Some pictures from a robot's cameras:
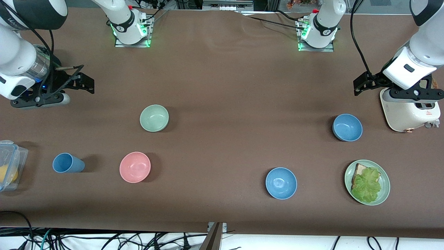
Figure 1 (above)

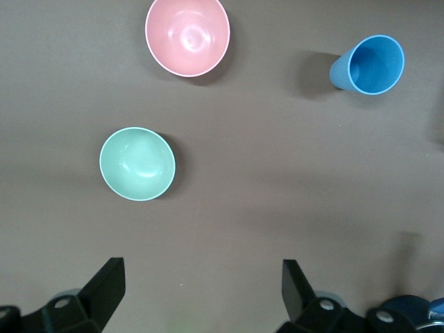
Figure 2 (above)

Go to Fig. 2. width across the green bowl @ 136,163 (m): 0.135
